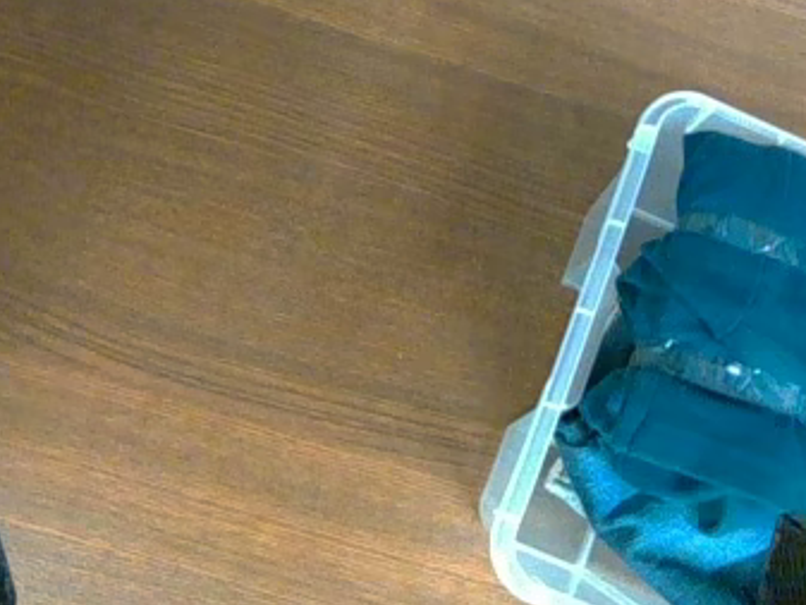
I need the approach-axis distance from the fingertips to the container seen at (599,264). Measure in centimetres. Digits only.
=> 30
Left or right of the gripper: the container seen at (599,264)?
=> right
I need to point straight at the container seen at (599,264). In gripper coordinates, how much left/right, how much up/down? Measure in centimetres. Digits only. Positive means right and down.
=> (10, 9)
